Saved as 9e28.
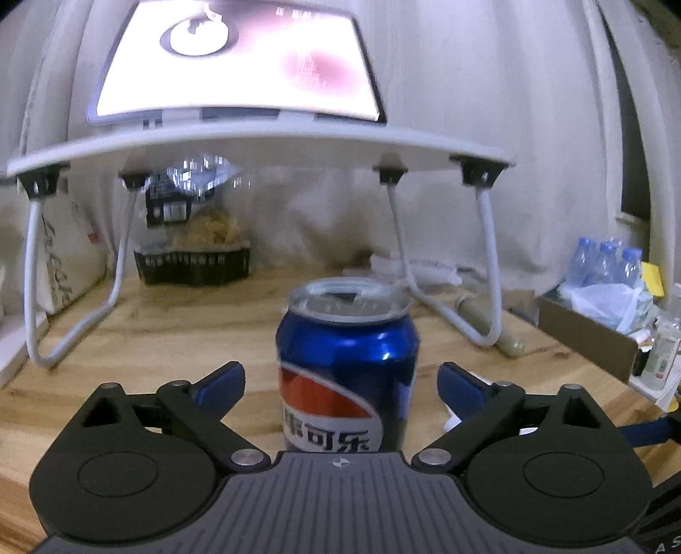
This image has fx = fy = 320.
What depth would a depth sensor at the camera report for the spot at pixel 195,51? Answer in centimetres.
Depth: 18.3 cm.
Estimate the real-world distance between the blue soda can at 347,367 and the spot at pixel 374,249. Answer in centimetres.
Just about 51.3 cm.
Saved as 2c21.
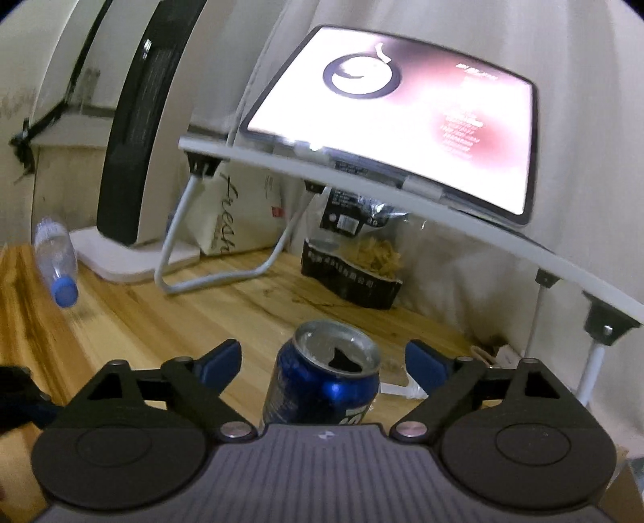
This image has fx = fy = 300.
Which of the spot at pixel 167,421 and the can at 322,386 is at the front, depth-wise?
Going with the spot at pixel 167,421.
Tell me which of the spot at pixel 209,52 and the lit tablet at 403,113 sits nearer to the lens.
The lit tablet at 403,113 is the nearer one.
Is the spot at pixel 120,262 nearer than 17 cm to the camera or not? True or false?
false
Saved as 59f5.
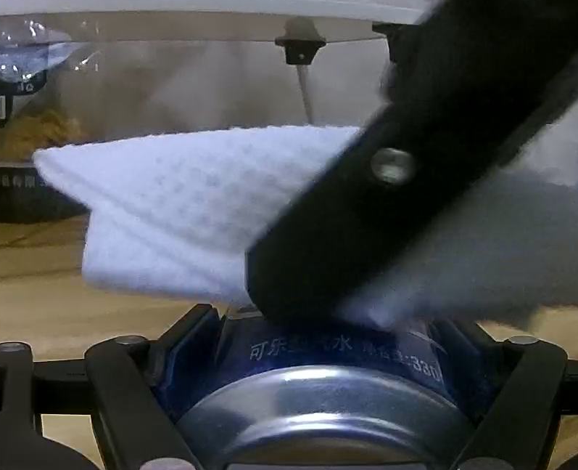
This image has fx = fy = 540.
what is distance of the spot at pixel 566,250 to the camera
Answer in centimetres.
About 9.3 cm.
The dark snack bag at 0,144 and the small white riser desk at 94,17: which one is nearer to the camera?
That would be the small white riser desk.
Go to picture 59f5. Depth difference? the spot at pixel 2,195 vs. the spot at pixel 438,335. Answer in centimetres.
Roughly 45.3 cm.
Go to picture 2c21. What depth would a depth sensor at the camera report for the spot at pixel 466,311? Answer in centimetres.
Estimated at 52.6 cm.
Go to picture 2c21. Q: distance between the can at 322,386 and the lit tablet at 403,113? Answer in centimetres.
They're about 20.1 cm apart.
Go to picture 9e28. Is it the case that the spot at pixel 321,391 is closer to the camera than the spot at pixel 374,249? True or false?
true
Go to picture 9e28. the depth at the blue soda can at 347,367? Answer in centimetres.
That's 11.3 cm.
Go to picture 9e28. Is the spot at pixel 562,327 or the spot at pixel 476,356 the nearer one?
The spot at pixel 476,356 is nearer.
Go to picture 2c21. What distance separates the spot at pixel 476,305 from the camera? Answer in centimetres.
It's roughly 50.5 cm from the lens.
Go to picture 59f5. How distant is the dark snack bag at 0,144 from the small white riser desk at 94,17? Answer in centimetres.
About 35.9 cm apart.
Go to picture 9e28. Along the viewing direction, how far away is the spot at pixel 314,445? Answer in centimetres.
It's about 12.6 cm away.
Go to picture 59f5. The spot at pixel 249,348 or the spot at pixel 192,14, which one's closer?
That's the spot at pixel 249,348.
